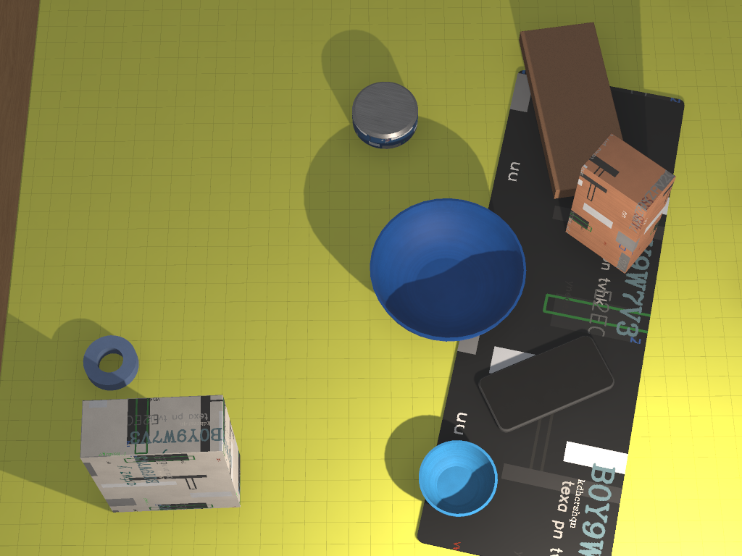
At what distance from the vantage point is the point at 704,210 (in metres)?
1.90

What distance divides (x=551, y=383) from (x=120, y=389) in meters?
0.52

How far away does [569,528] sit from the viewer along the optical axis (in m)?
1.73

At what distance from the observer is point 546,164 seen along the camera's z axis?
1.93 m

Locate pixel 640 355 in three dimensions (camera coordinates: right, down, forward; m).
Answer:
(0.327, 0.094, 1.818)

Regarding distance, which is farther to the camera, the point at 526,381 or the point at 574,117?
the point at 574,117

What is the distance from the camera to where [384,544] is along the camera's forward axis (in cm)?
172.7

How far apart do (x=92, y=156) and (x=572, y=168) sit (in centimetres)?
61.6

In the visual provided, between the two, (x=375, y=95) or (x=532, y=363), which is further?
(x=375, y=95)

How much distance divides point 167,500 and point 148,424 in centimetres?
17.3

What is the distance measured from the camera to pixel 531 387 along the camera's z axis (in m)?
1.79

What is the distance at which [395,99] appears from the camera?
1932 millimetres

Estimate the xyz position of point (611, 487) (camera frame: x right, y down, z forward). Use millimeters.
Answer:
(281, 244, 1750)

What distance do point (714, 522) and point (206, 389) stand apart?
24.34 inches

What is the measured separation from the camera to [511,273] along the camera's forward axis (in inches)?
72.10

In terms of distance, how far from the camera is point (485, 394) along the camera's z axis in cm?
179.0
